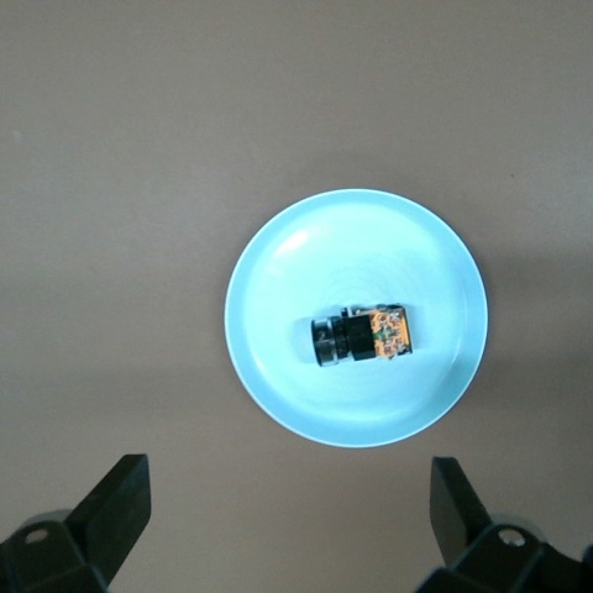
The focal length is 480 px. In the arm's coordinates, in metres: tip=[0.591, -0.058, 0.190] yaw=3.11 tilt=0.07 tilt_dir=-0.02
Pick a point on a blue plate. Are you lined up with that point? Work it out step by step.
Blue plate: at (345, 247)
Spot straight below the gripper: (323, 369)
Offset right in the image ≈ 0.015 m
Offset up in the image ≈ 0.084 m
Image right, in the arm's axes = (cos(yaw), sin(yaw)) = (cos(3.11), sin(3.11)) = (-1.000, 0.032)
Image up, in the arm's axes = (-sin(yaw), cos(yaw)) = (-0.032, -1.000)
Move = offset right × image right + offset up × image up = 0.015 × (-1.000, 0.032) + 0.084 × (-0.032, -1.000) = (-0.018, -0.084) m
Target = tip + move = (0.591, -0.058) + (-0.018, -0.084) = (0.573, -0.142) m
Distance to move = √((-0.018)² + (-0.084)²) = 0.086 m
Lined up (within 0.02 m)? 0.086 ≥ 0.02, so no
